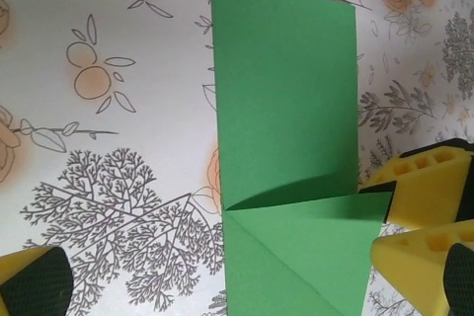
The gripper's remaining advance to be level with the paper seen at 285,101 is 11 centimetres.
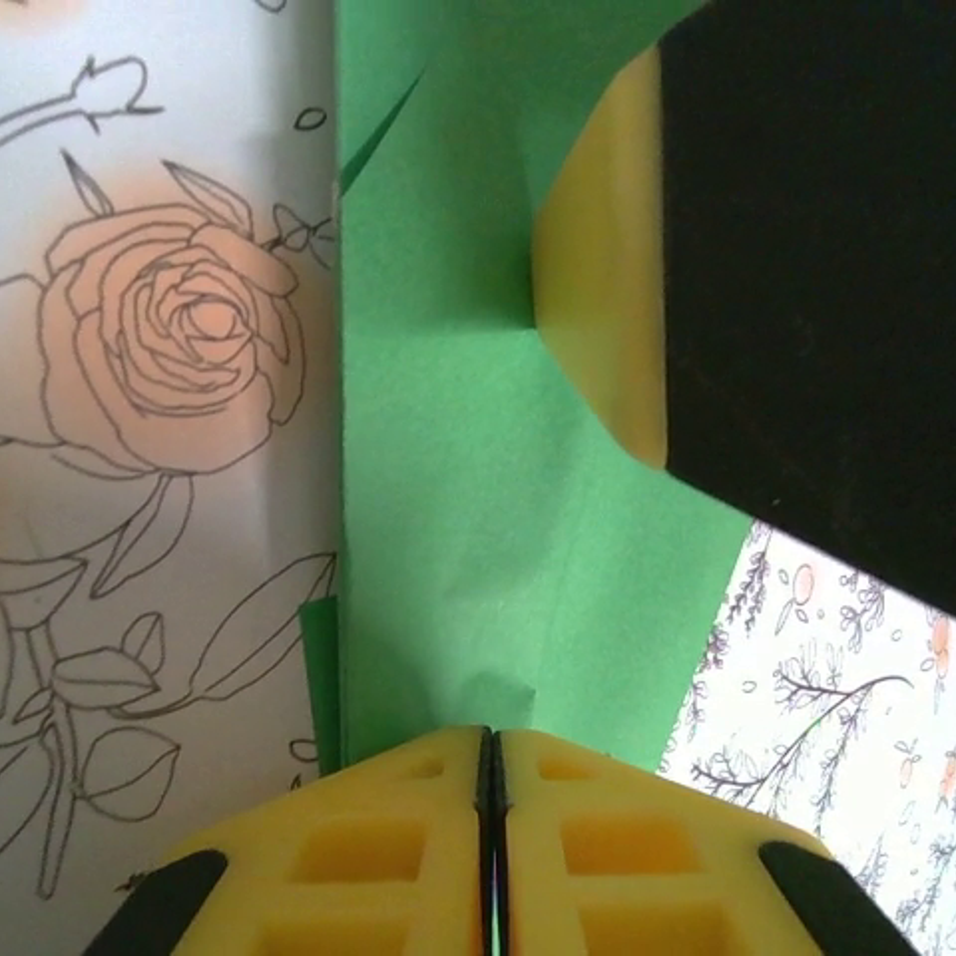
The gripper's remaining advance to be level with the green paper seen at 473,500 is 1 centimetre.
